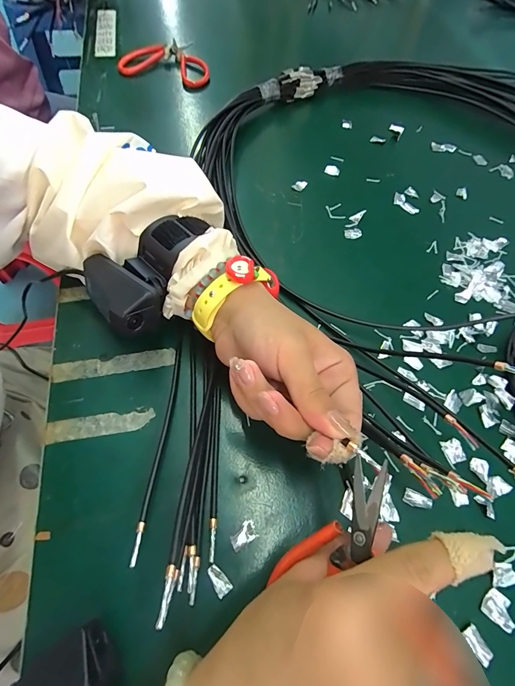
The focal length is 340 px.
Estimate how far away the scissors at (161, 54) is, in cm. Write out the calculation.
Opposite edges: (118, 60), (209, 80)
True size across the line of sight ~ 12.7 cm
Apparent size = sqrt((209 - 118)**2 + (80 - 60)**2) = 93 px
Distance from the camera = focal length * true size / apparent size = 340 * 12.7 / 93 = 46.4 cm
